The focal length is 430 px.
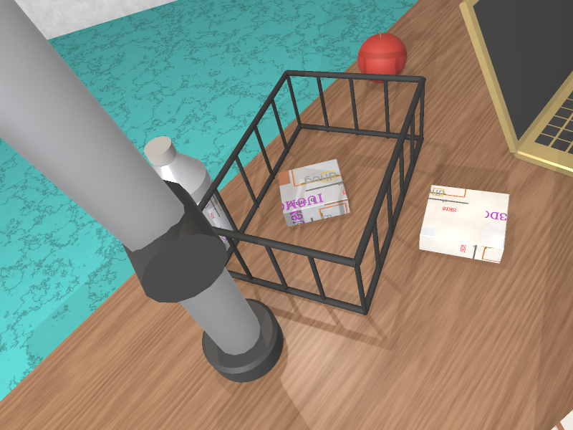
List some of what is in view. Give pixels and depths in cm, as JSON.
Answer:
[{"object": "box", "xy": [312, 193], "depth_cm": 53.3}]

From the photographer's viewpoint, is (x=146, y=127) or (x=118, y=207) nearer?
(x=118, y=207)

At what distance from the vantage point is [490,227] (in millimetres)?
448

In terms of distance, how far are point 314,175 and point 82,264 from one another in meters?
1.222

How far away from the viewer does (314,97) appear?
1792 millimetres

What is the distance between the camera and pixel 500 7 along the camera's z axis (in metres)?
0.473

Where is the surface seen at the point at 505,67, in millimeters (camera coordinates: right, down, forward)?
(252, -170, 491)

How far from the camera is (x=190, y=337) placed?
0.477 metres

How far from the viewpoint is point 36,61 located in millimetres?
181

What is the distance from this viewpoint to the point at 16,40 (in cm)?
17.3

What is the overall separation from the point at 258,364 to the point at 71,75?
0.992 feet

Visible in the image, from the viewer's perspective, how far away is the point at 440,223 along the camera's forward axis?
0.464 m

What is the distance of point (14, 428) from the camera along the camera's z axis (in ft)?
1.495

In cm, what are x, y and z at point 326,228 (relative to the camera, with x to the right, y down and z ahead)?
(5.0, 1.7, 52.9)

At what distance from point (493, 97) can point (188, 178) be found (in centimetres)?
36.0

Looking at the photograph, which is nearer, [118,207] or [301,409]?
[118,207]

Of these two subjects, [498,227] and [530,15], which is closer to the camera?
[498,227]

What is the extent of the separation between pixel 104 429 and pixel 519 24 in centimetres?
63.7
